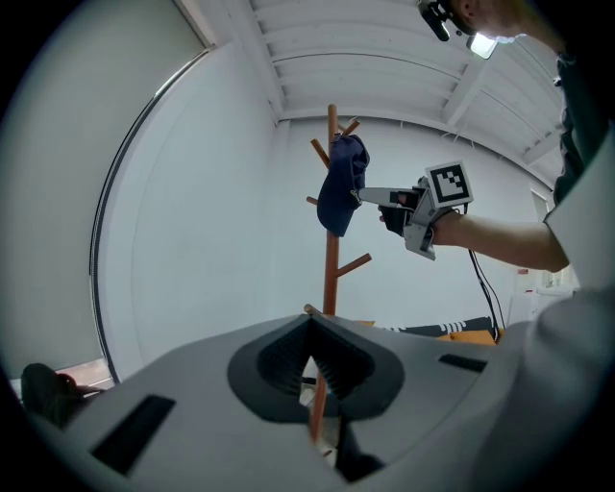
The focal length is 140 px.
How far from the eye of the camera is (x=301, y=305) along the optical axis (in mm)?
1126

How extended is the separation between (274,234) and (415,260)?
3.963 ft

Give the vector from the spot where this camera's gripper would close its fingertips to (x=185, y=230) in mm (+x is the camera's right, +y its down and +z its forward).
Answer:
(-545, -122, 415)

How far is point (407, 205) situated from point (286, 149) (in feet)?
4.780

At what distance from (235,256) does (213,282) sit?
0.769ft

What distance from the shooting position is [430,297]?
967mm

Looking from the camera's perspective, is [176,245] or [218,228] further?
[218,228]

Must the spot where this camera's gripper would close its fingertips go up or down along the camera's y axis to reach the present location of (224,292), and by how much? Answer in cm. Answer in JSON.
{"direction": "down", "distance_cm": 22.4}

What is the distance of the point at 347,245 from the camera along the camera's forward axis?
1.131 m

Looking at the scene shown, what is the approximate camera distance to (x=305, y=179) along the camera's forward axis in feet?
4.098

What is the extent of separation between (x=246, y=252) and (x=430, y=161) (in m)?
1.915

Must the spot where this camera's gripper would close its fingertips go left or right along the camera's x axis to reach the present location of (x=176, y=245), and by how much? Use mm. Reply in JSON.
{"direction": "left", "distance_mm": 559}

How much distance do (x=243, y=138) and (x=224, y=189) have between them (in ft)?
1.426

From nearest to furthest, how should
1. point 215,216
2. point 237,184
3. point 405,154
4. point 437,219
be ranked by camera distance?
point 437,219, point 215,216, point 237,184, point 405,154

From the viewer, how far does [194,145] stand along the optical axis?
1.589ft

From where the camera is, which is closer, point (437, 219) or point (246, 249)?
point (437, 219)

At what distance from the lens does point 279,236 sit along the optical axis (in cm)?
121.5

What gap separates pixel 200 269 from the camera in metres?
0.609

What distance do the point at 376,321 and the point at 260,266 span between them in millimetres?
1029

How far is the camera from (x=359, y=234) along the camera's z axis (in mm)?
1126

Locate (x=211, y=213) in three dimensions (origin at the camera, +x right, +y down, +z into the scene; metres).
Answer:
(-0.504, -0.168, 0.669)

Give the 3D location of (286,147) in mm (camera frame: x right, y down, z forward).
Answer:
(-212, -980, 1273)

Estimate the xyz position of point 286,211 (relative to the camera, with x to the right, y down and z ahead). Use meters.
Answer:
(-0.185, -0.295, 1.232)

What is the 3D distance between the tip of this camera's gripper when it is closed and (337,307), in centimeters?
108.7

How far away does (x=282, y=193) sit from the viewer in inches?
49.45

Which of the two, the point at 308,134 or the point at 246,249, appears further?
the point at 308,134

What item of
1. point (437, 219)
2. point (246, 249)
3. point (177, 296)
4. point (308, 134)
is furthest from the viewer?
point (308, 134)
